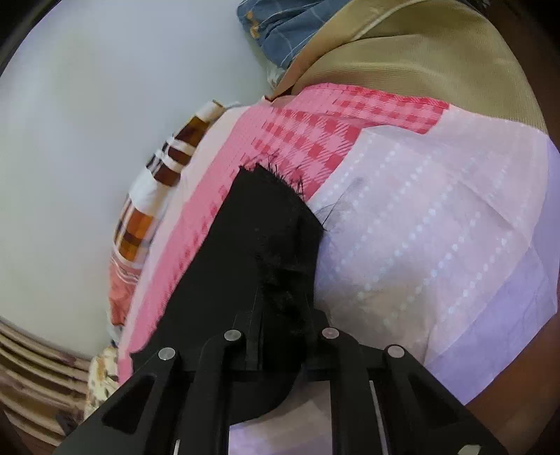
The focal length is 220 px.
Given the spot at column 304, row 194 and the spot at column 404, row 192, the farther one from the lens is the spot at column 304, row 194.
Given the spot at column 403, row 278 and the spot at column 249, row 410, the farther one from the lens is the spot at column 249, row 410.
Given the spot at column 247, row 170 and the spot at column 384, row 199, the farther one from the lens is the spot at column 247, row 170.
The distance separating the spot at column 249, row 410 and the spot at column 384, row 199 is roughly 15 cm.
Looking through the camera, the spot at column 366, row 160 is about 11 cm away.
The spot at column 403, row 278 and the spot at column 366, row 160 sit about 7 cm from each other.
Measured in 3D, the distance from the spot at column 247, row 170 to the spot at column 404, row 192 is 17 cm.
